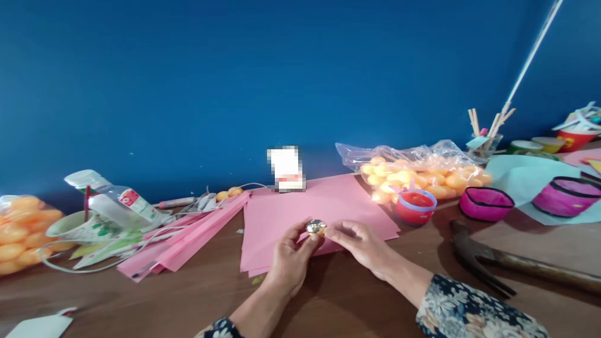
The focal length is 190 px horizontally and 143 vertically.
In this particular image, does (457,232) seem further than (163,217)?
No

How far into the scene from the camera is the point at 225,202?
1.622 ft

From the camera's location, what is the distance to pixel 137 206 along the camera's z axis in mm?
440

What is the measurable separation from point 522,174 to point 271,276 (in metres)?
0.587

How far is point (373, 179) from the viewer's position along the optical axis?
48.1 cm

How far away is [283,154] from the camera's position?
0.528m

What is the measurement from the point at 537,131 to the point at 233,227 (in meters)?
0.949

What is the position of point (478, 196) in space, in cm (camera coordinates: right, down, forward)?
(37.7, 7.5, 39.1)

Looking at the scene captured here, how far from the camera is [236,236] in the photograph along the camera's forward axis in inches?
16.95

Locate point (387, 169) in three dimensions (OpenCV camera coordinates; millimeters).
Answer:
(214, -1, 457)

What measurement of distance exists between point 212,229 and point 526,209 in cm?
66.5

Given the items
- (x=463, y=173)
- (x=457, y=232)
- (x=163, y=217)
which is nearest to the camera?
(x=457, y=232)

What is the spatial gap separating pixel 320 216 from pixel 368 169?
0.645 feet

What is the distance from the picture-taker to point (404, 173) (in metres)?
0.421

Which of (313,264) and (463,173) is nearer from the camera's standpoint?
(313,264)

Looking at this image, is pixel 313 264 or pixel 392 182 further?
pixel 392 182

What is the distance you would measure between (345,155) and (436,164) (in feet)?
0.689

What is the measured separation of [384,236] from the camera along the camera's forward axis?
374 millimetres

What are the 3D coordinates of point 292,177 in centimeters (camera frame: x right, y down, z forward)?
(-2.2, 2.9, 52.9)

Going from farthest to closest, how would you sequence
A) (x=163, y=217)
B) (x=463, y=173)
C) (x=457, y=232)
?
1. (x=163, y=217)
2. (x=463, y=173)
3. (x=457, y=232)

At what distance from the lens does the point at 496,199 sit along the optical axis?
373 millimetres

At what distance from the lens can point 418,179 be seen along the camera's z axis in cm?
42.5

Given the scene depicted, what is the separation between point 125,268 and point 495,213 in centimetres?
70.4
